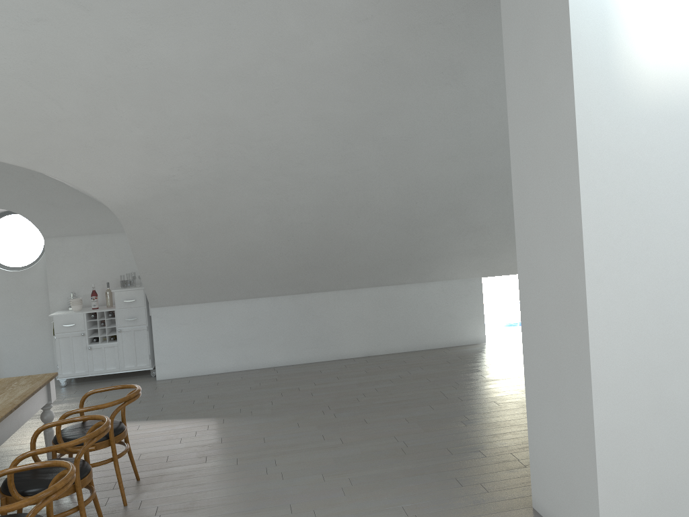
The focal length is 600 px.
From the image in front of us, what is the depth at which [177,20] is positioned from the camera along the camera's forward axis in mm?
4265

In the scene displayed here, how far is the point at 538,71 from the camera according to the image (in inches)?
124

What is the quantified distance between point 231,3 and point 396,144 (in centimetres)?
212

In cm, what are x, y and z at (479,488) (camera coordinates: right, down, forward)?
(88, 162, 391)

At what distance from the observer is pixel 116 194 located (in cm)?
563

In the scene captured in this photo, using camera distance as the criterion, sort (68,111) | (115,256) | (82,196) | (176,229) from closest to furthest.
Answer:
(68,111), (176,229), (82,196), (115,256)

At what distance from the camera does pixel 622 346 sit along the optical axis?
2915 mm

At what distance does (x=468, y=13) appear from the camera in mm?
4627

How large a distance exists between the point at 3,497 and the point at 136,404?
3261 millimetres

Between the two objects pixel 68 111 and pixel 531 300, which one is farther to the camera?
pixel 68 111

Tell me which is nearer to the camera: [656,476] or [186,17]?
[656,476]

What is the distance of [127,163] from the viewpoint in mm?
5327

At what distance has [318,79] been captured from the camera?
4909mm

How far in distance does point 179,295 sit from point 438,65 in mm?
4203

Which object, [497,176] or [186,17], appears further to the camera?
[497,176]

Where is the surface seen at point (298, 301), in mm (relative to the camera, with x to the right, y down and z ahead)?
(-599, 787, 7746)

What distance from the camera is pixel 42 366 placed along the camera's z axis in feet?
26.2

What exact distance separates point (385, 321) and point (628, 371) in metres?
5.12

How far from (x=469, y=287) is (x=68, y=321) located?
5.21 m

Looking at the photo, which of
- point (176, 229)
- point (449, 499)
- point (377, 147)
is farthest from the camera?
point (176, 229)

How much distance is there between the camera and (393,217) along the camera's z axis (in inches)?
263

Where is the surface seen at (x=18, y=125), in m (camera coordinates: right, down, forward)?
(-2.62, -0.92, 4.79)

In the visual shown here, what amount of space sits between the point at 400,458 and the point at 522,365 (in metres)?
2.92
